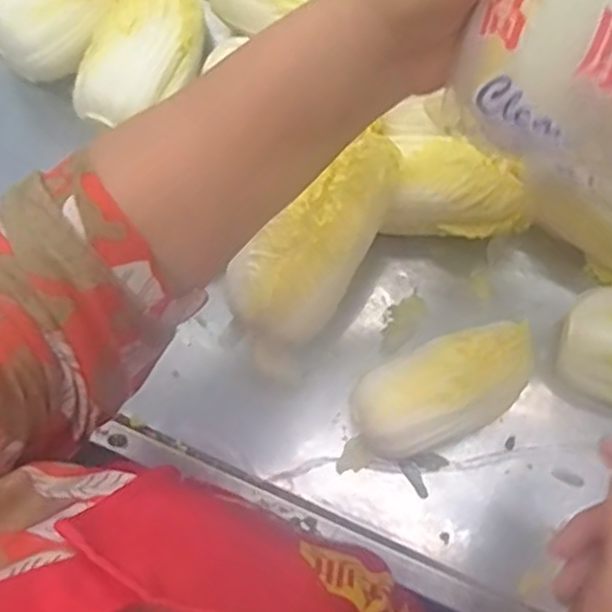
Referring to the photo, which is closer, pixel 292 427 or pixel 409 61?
pixel 409 61

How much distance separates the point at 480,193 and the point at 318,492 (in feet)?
0.796

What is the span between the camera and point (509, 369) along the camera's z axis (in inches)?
19.11

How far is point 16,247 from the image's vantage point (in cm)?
30.1

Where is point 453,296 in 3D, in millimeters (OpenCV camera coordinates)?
(116, -6, 552)

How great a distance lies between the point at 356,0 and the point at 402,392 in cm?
27.3

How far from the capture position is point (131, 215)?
0.995 ft

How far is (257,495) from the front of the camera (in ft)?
1.670

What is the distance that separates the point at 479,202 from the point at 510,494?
213mm

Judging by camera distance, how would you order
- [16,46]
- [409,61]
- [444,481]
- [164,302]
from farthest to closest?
[16,46], [444,481], [164,302], [409,61]

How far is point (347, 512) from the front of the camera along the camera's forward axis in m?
0.514

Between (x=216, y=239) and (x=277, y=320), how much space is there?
18.3cm

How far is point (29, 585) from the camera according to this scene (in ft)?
0.712

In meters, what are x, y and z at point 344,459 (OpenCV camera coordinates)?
(0.030, 0.113, 0.524)

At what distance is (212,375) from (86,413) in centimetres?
22.3

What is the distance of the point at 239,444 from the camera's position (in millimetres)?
538

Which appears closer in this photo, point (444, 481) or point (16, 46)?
point (444, 481)

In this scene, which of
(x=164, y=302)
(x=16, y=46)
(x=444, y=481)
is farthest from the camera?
(x=16, y=46)

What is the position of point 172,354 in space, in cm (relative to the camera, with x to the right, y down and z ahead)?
(-10.0, 3.9, 57.0)

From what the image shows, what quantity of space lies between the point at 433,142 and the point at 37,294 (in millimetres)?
309

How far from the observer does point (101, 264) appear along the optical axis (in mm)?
307

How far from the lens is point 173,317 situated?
350mm
